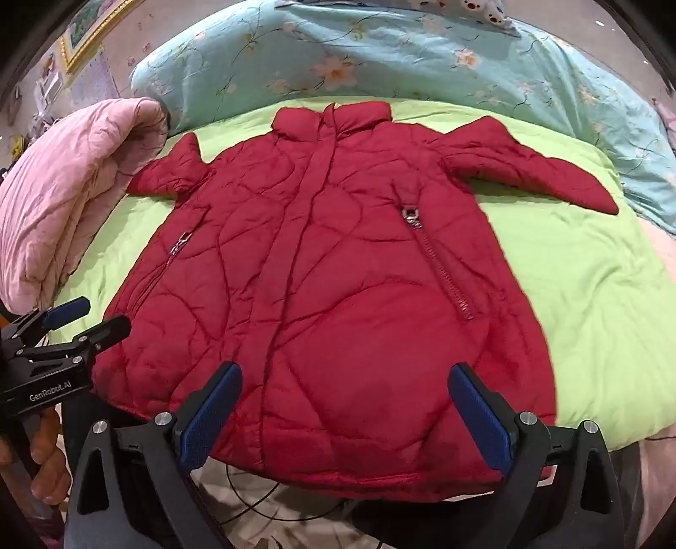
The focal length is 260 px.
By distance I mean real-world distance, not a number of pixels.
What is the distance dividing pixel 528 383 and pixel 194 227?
0.424 meters

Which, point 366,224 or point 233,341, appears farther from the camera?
point 366,224

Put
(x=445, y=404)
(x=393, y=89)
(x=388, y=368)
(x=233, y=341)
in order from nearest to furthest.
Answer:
(x=445, y=404), (x=388, y=368), (x=233, y=341), (x=393, y=89)

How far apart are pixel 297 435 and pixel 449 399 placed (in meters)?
0.107

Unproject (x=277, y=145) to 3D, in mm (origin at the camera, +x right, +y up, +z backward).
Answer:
(-133, 295, -461)

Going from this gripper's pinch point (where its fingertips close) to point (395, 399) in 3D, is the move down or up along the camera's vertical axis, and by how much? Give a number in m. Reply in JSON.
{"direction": "down", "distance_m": 0.031}

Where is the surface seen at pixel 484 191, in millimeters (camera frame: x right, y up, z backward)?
(211, 147, -327)

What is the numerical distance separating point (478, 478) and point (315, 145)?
1.755 feet

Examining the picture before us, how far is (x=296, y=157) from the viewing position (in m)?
0.423

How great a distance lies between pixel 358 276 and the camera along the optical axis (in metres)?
0.231

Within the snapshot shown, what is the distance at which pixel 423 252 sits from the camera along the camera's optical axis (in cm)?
23.9

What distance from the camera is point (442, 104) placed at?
1.554ft

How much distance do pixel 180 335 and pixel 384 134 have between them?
17.81 inches

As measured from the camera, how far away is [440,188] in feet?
0.992

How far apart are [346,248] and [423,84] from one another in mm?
523

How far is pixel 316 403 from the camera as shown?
0.170 m

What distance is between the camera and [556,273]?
22.7 centimetres

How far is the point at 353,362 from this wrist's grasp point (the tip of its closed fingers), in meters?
0.044

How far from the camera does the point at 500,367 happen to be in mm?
144

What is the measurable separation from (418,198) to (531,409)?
0.256 m

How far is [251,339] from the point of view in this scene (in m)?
0.220

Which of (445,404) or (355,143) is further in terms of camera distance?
(355,143)

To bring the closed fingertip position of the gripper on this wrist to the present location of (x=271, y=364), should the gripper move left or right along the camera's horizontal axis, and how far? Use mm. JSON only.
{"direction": "left", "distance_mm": 60}

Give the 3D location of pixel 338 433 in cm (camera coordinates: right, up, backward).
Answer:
(-0.3, -9.5, -15.3)

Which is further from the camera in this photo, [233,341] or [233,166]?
[233,166]

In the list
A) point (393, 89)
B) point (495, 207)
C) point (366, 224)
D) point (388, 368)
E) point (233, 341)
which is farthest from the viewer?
point (393, 89)

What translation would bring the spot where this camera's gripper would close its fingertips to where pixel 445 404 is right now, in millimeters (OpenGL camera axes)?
(61, -34, -10)
